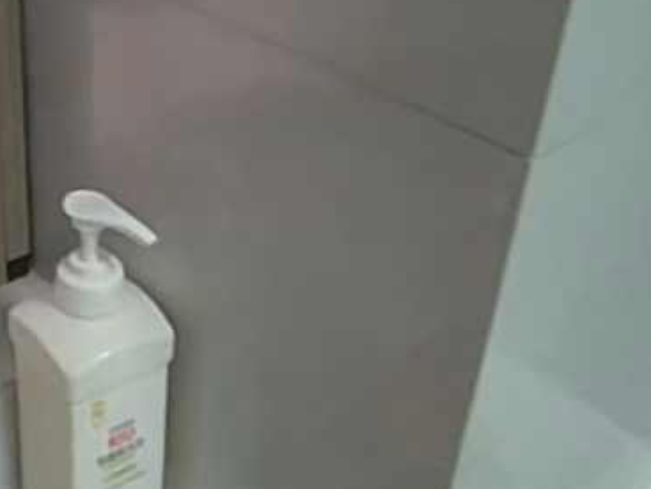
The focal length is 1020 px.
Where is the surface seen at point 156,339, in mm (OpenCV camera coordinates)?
(-103, 58, 622)

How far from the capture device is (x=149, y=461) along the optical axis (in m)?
0.677

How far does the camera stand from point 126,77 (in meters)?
0.676

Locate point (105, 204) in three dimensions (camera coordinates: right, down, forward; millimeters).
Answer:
(-126, -23, 574)

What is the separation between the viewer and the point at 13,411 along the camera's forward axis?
0.667m

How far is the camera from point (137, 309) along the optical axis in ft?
2.004

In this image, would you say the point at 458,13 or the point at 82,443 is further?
the point at 458,13

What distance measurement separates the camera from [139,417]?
646 millimetres

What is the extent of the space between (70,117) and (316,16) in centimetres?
29.6

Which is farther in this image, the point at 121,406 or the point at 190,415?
the point at 190,415

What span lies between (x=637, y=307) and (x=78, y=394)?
469 mm

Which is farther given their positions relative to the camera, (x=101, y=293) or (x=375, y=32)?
(x=375, y=32)

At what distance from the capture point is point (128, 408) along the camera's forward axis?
0.635 m

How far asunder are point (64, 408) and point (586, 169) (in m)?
0.454

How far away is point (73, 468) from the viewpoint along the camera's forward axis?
2.069 feet

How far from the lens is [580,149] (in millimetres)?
827

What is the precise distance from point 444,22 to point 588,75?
0.393ft

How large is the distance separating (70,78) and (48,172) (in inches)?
2.74

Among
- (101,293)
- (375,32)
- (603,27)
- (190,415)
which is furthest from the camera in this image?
(375,32)

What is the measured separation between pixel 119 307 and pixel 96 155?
5.83 inches

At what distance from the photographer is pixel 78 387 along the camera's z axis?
0.588m

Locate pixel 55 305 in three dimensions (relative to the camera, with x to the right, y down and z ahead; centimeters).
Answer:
(-16.4, 3.8, 61.3)

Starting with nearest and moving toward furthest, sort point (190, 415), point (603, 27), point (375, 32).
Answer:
point (190, 415) < point (603, 27) < point (375, 32)
